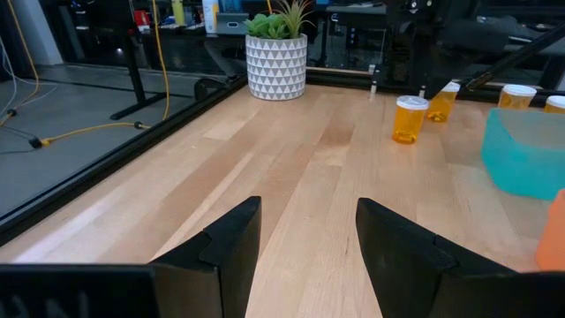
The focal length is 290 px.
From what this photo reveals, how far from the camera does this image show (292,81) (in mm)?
625

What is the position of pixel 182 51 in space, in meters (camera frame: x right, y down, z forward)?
(-1.253, -1.345, 3.466)

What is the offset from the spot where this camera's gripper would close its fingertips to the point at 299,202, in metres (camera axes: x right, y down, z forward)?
(0.007, 0.028, 0.224)

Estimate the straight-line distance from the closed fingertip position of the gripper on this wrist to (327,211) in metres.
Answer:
0.217

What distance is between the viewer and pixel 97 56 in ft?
11.802

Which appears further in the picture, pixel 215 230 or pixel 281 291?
pixel 281 291

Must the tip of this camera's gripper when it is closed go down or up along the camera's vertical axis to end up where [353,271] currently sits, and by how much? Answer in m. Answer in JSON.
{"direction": "down", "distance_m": 0.078}

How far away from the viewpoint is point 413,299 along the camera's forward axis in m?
0.068

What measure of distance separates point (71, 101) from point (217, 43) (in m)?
1.873

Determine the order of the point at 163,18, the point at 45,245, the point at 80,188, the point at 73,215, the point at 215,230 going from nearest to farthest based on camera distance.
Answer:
the point at 215,230, the point at 45,245, the point at 73,215, the point at 80,188, the point at 163,18

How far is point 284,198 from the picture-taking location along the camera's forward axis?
0.340 metres

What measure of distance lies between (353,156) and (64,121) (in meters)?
2.799

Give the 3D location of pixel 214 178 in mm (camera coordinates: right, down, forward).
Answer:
(-92, 22, 375)

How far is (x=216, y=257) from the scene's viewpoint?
2.44 inches

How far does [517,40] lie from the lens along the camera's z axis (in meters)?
0.843

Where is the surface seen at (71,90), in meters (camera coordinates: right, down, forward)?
(-2.332, -0.779, 3.080)

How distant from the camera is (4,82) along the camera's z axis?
321.6 centimetres

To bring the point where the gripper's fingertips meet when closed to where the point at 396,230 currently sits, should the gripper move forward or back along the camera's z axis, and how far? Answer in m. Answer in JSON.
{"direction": "back", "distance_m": 0.033}

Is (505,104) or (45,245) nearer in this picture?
(45,245)

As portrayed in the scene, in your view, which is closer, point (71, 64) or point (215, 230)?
point (215, 230)

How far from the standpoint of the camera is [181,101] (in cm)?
283.7

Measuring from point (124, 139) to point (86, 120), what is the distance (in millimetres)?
578

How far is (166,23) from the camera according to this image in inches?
85.85

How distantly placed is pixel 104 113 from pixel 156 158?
101.89 inches

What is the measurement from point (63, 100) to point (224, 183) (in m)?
3.301

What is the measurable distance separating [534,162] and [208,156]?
1.339ft

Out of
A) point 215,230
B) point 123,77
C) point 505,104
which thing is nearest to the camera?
point 215,230
